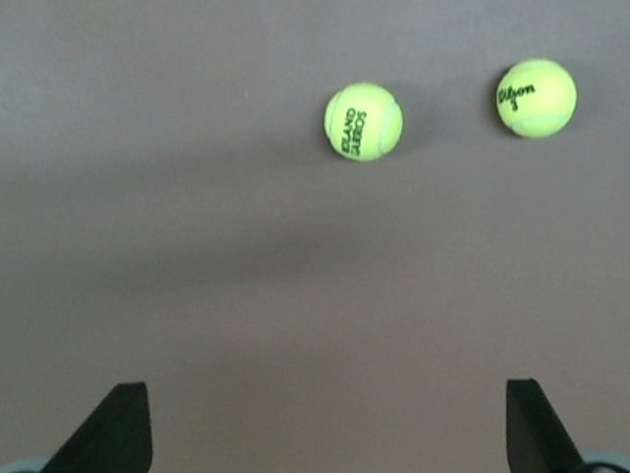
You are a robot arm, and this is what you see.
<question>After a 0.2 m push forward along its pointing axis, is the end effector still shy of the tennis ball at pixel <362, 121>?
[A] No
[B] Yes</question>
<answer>B</answer>
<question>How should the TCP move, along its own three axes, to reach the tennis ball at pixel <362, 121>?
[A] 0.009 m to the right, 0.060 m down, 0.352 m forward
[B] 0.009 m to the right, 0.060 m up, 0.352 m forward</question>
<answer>B</answer>
